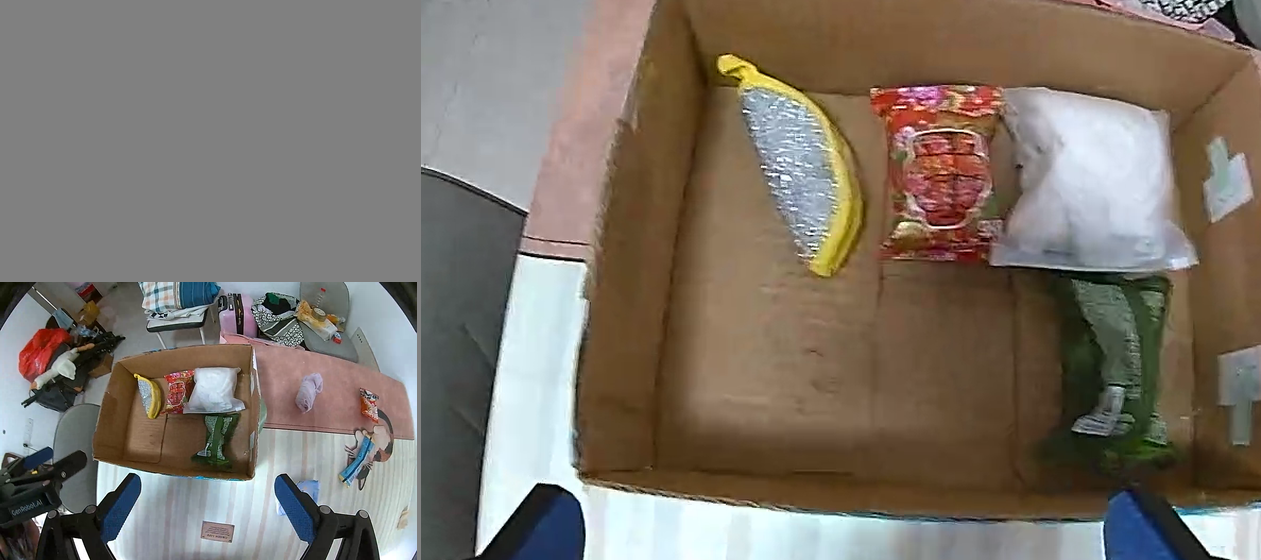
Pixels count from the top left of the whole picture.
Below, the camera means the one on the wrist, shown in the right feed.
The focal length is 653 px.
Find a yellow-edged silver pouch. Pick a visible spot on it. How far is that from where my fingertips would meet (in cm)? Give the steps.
Where the fingertips would meet: pixel (838, 467), depth ~ 13.1 cm
Yellow-edged silver pouch: pixel (805, 162), depth ~ 35.0 cm
Ahead = object depth - fingertip depth = 35.0 - 13.1 = 21.9 cm
Right of the fingertips ~ -1.9 cm
Down from the fingertips ~ -10.9 cm
Total distance = sqrt(ahead**2 + right**2 + down**2) = sqrt(21.9**2 + (-1.9)**2 + (-10.9)**2) = 24.5 cm
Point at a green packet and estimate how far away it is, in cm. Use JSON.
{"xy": [1113, 364], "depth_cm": 32.2}
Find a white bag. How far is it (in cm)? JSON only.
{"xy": [1091, 184], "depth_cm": 32.8}
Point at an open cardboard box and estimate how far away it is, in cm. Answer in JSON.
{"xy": [625, 259], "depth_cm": 29.4}
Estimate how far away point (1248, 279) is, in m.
0.315
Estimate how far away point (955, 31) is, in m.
0.333
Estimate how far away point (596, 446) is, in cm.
26.3
